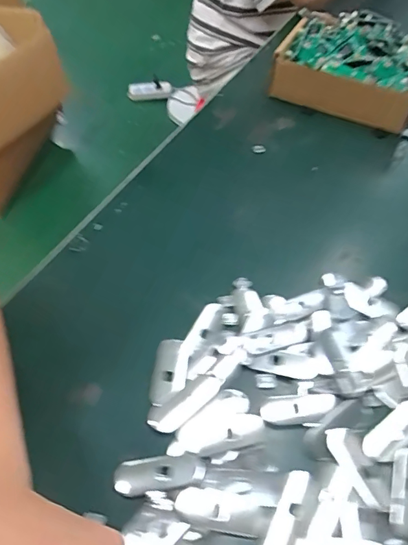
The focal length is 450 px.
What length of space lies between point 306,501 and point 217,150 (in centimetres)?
33.5

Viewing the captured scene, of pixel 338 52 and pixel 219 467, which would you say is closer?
pixel 219 467

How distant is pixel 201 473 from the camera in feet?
0.932

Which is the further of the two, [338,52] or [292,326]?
[338,52]

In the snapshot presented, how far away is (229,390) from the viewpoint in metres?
0.315

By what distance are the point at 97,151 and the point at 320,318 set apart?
1.335 meters

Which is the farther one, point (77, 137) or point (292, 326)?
point (77, 137)

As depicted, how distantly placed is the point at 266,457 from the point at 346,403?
0.067 m

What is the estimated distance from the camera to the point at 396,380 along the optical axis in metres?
0.321

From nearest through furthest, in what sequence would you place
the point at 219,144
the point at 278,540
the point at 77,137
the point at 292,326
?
the point at 278,540
the point at 292,326
the point at 219,144
the point at 77,137

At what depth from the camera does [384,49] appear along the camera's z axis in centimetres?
47.0

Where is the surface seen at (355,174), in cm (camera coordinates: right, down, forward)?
(15.5, -10.0, 45.3)

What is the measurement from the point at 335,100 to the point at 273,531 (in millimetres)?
431

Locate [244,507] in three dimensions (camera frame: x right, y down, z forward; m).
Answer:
(0.024, 0.138, 0.275)

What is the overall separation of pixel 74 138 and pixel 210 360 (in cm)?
138.1

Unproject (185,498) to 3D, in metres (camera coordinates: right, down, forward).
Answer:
(-0.011, 0.134, 0.275)

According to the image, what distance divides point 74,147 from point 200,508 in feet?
4.697

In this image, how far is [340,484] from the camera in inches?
11.14

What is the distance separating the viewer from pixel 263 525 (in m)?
0.271

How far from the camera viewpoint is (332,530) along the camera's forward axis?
268 millimetres

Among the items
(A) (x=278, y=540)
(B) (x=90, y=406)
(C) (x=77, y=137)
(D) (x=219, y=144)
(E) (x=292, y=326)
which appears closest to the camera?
(A) (x=278, y=540)

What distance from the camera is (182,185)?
0.442 meters

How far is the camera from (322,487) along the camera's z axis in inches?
11.11
